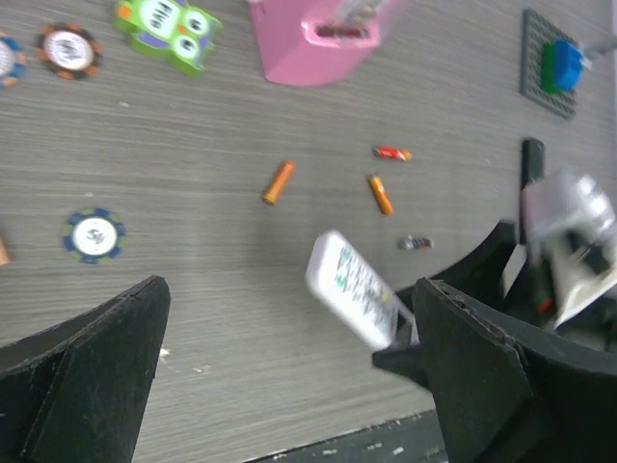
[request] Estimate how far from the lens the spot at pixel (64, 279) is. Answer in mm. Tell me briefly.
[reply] I'd say 284 mm.
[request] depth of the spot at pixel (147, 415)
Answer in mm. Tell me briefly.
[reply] 308 mm from the camera.
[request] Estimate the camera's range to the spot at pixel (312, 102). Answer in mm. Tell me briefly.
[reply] The depth is 398 mm.
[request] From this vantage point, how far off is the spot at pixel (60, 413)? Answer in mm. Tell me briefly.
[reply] About 77 mm.
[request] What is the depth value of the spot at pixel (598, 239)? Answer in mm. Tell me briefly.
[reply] The camera is 206 mm from the spot at pixel (598, 239).
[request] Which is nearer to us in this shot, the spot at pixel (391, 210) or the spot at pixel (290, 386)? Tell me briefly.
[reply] The spot at pixel (290, 386), I think.
